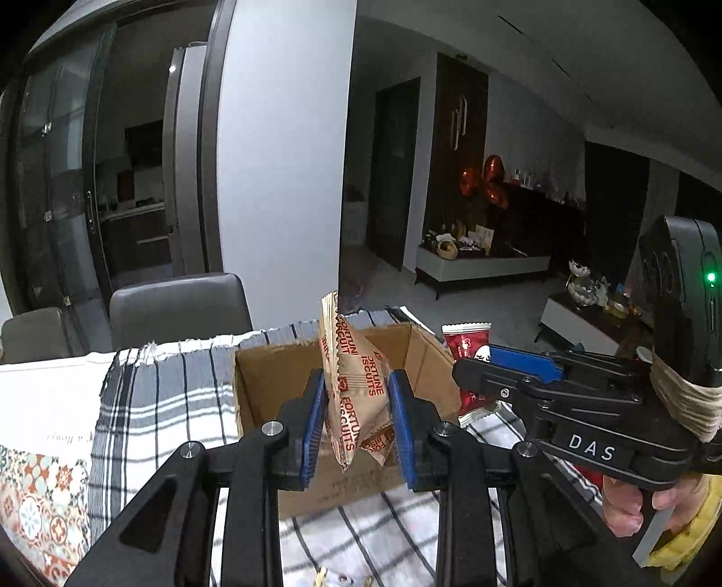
> what's the real distance the open cardboard box at [270, 375] to the red packet at [464, 343]
a: 11 centimeters
b: 23 centimeters
b
> Give me the depth of the open cardboard box at [270, 375].
a: 140 centimeters
b: 66 centimeters
c: 31 centimeters
d: 15 centimeters
c
> Estimate the distance that separates the point at [173, 113] and the point at [323, 97].
a: 79 centimeters
b: 588 centimeters
c: 302 centimeters
d: 155 centimeters
a
> depth from camera for the red packet at [464, 343]
a: 45 centimeters
b: 17 centimeters
c: 28 centimeters
b
> Using depth, how far is the point at [258, 207] from the point at [375, 235]?
a: 806 centimeters
b: 238 centimeters
c: 438 centimeters
b
> The point at [258, 207] closer than 200 centimeters to the lens?
a: Yes
b: No
a
> depth of the point at [323, 97]
a: 46 centimeters
b: 220 centimeters
c: 21 centimeters
d: 100 centimeters
d
> Can you tell if the point at [342, 78] is more than 60 centimeters away from the camera?
a: No
b: Yes
b
